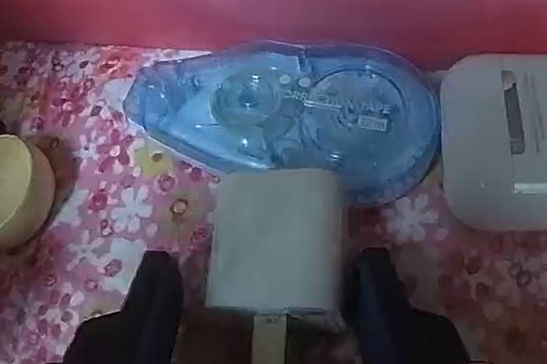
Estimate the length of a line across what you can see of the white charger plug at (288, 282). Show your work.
Physical size: about 2.5 cm
Opposite edges: (207, 278), (340, 285)
Size in pixels = sqrt((340 - 207)^2 + (285 - 278)^2) = 133 px
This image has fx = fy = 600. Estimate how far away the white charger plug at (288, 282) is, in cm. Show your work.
Depth = focal length * physical size / size in pixels = 600 * 2.5 / 133 = 11.3 cm
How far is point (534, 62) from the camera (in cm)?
12.4
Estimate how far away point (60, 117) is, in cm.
16.6
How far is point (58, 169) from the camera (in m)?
0.156
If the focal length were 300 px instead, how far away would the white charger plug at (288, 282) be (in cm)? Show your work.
Depth = focal length * physical size / size in pixels = 300 * 2.5 / 133 = 5.6 cm
